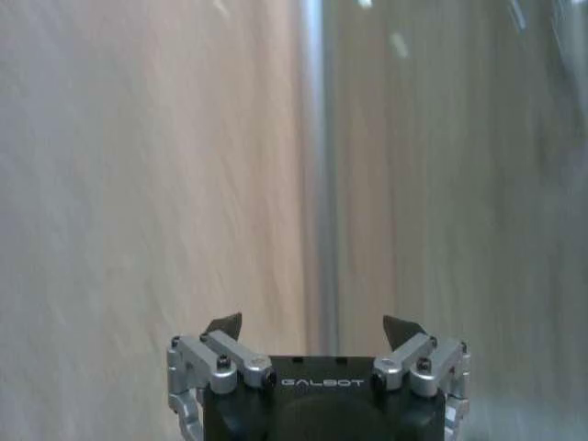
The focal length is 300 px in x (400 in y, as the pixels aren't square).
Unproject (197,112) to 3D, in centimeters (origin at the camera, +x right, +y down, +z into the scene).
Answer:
(-10.3, -8.6, 30.3)

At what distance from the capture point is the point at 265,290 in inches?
15.41

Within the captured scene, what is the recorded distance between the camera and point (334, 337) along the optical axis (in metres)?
0.44

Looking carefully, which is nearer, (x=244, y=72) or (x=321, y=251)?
(x=244, y=72)

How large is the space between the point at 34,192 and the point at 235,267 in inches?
7.48

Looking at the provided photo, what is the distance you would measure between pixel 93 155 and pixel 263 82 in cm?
21.2

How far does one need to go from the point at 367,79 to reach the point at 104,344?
37.8cm

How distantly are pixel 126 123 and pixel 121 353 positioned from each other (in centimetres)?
14.4

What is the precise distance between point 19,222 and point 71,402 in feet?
0.34

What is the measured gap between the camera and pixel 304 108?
1.466 feet

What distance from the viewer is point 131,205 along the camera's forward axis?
25.3 centimetres

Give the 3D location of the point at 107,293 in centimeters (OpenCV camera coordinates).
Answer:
(-15.5, 4.1, 23.9)

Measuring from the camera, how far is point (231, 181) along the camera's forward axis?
34.1cm

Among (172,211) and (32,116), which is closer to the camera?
(32,116)

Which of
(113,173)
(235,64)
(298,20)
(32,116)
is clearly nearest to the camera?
(32,116)

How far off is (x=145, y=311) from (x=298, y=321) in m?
0.23

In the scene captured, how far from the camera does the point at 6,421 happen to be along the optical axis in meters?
0.19

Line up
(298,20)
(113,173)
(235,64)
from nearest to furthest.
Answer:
(113,173) < (235,64) < (298,20)

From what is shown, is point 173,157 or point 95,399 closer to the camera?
point 95,399

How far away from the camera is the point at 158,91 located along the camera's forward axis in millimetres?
269

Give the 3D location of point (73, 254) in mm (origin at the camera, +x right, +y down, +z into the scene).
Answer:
(-167, 17, 220)

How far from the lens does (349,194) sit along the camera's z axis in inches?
16.86

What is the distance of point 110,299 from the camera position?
241 mm
